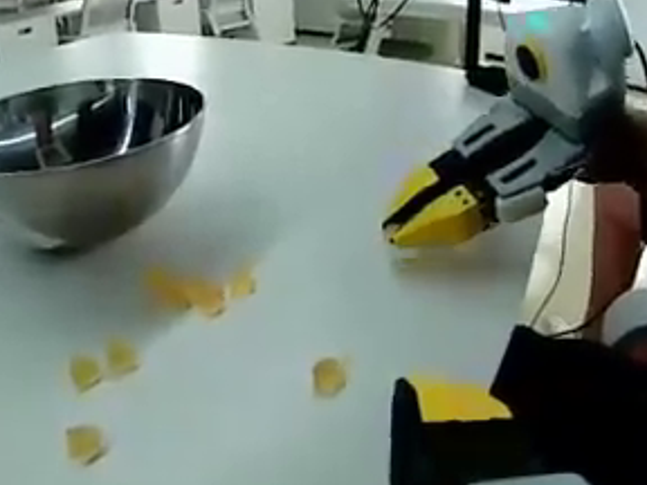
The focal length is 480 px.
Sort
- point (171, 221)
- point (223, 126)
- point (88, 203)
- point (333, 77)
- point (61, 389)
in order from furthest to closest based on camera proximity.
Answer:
point (333, 77) > point (223, 126) > point (171, 221) > point (88, 203) > point (61, 389)

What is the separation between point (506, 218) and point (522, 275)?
0.052 metres

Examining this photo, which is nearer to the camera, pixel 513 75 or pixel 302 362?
pixel 302 362

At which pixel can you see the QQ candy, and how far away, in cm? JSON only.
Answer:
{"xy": [207, 290], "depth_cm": 28.2}

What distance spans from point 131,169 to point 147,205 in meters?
0.040

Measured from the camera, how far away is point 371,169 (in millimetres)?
435

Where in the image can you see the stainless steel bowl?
(66, 156)

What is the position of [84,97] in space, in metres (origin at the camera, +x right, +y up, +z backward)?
(-0.198, 0.120, -0.347)

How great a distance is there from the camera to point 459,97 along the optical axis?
0.646 meters

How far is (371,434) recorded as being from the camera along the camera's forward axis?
205 millimetres

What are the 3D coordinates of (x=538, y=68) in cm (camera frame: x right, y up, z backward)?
(13.5, 9.4, -25.2)

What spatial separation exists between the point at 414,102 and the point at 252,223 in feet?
1.197

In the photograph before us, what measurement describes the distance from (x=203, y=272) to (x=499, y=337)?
0.615 feet

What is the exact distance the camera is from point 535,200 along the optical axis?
26.7 cm

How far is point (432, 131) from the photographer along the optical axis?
523 mm

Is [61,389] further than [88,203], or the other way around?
[88,203]

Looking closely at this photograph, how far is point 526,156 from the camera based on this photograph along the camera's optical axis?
27.8 centimetres

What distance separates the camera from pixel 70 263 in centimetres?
29.2

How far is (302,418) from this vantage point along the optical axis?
210 millimetres
